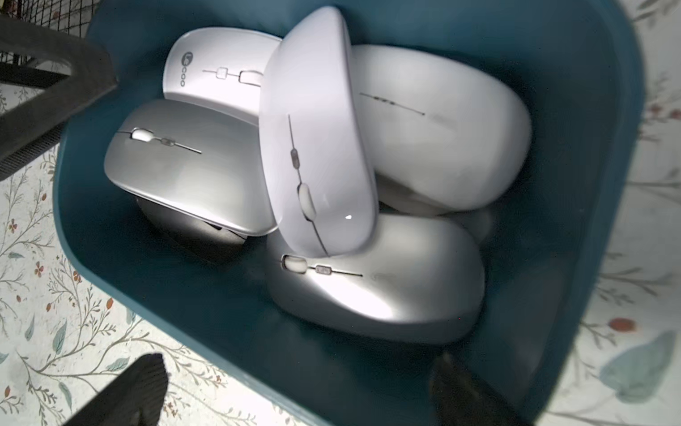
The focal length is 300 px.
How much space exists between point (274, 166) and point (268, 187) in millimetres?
11

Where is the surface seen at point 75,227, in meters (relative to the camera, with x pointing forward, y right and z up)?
(0.146, -0.145, -0.008)

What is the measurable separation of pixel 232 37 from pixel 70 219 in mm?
128

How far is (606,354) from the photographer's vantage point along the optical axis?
14.9 centimetres

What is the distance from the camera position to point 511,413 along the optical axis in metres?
0.077

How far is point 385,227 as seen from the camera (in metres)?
0.147

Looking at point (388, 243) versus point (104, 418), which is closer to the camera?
point (104, 418)

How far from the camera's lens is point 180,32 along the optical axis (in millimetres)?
165

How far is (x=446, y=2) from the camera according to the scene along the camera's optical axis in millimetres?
119

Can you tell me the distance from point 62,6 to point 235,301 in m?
0.333

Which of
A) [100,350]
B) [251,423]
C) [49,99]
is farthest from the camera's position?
[100,350]

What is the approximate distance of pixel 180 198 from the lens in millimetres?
140

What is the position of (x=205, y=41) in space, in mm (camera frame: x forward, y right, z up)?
(158, -77, 91)

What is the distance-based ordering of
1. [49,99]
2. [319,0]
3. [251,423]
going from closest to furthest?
[49,99] → [319,0] → [251,423]

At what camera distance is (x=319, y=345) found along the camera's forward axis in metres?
0.155

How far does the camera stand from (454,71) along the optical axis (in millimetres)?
138

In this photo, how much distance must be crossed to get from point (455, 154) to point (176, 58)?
15.8 cm

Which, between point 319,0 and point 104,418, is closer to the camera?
point 104,418

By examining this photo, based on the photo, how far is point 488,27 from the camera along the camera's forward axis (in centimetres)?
12.6

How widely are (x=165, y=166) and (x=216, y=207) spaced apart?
0.035 meters

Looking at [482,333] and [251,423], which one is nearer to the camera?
[482,333]

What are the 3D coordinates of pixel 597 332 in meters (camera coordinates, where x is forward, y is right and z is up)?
(0.150, 0.110, -0.048)

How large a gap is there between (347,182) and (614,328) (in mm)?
129
